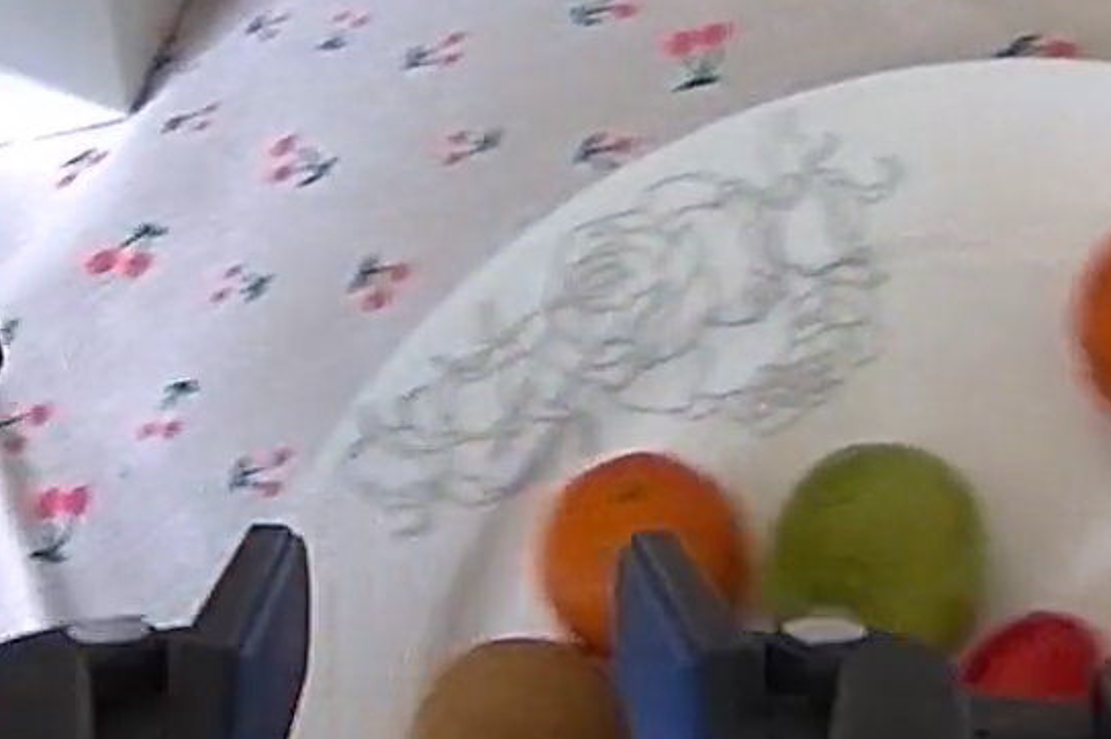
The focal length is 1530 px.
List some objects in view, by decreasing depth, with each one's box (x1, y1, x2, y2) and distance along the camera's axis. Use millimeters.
orange fruit: [537, 453, 747, 651], 203 mm
green fruit: [762, 443, 984, 651], 182 mm
red tomato: [960, 612, 1109, 704], 173 mm

